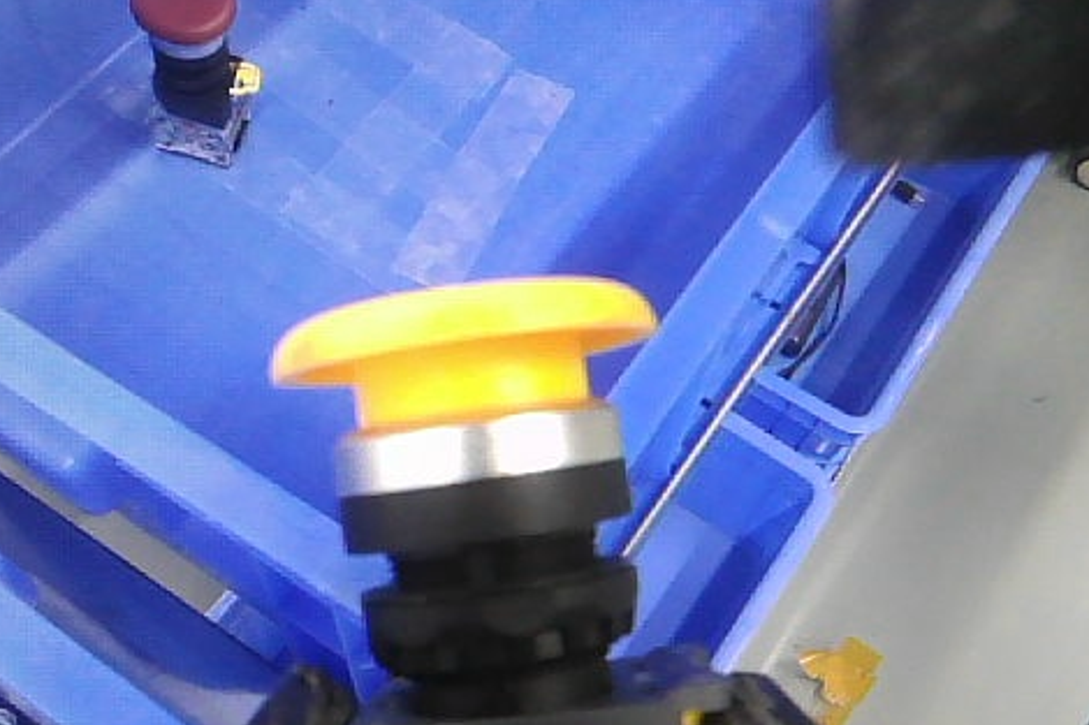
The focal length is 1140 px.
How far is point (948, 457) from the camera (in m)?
1.265
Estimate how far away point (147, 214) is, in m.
0.474
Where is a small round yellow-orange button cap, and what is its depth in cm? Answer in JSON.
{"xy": [480, 348], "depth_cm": 10.7}
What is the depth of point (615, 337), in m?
0.117
